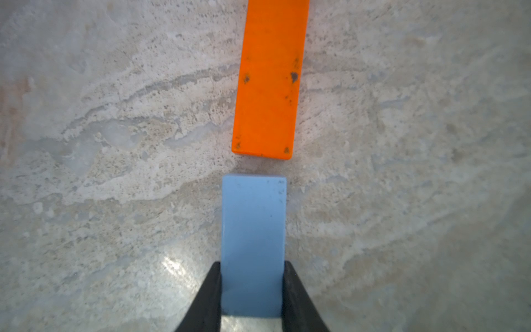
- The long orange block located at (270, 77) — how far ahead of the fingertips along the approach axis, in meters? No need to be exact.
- 0.03 meters
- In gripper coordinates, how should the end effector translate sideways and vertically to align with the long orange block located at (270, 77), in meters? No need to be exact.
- right 0.01 meters; up 0.08 meters
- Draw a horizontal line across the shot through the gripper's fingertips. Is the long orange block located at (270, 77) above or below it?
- above
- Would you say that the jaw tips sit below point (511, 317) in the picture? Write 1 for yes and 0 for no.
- 0
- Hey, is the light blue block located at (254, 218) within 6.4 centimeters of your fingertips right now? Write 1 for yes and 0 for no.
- 1
